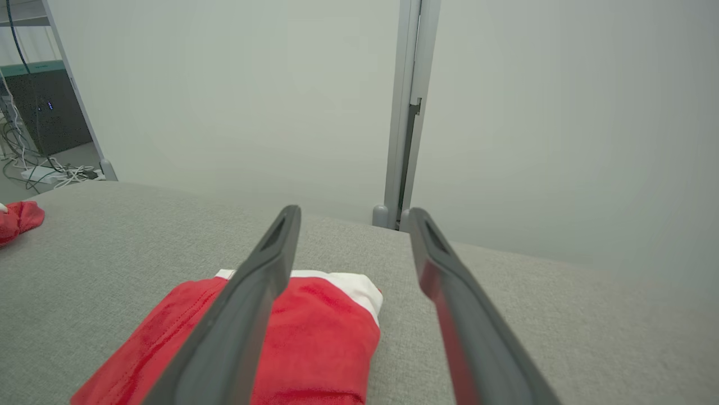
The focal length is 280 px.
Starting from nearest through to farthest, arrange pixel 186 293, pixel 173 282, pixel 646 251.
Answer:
pixel 186 293 < pixel 173 282 < pixel 646 251

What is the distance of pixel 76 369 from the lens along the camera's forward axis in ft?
0.641

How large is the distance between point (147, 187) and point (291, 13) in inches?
17.00

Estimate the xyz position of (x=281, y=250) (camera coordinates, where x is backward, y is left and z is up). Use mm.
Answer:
(-84, 24, -16)

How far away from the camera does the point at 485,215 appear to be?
1.970 feet

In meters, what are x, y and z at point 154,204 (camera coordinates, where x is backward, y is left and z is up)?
(-0.430, 0.324, -0.008)

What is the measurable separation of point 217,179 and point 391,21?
0.616 m

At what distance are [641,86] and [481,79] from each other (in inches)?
9.76

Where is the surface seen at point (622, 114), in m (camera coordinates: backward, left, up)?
(-0.445, -0.447, 0.143)

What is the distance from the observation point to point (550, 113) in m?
0.478

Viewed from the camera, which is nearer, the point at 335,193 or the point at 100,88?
the point at 335,193

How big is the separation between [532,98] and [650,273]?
1.503ft

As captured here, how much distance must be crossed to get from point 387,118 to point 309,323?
0.477m

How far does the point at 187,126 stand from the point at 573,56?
34.18 inches

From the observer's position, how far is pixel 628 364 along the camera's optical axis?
8.56 inches

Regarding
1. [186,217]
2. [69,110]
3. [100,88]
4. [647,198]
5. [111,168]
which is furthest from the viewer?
[69,110]

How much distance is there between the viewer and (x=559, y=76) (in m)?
0.450

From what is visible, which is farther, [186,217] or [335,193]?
[335,193]

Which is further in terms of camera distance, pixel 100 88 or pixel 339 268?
pixel 100 88

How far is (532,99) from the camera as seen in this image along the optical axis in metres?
0.477

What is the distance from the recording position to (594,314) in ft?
0.867

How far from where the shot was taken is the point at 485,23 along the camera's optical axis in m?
0.447

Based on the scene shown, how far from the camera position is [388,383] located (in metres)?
0.198
